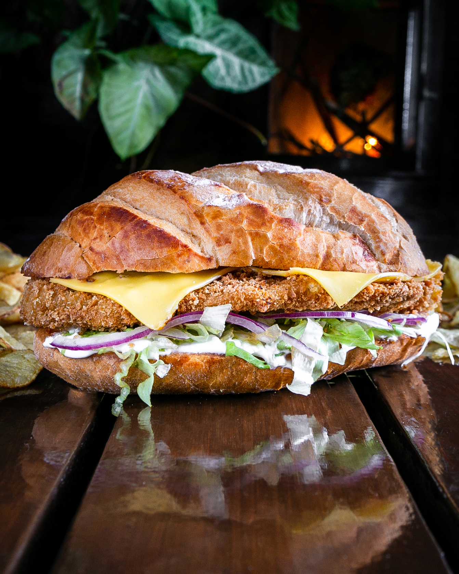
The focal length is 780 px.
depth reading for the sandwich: 35.9 centimeters.
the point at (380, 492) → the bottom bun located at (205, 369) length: 10.5 centimeters.
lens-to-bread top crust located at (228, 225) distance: 35.7 centimeters.
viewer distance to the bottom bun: 35.3 centimeters.
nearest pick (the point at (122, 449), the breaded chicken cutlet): The point at (122, 449).
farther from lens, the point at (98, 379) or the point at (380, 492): The point at (98, 379).
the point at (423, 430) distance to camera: 32.4 centimeters.
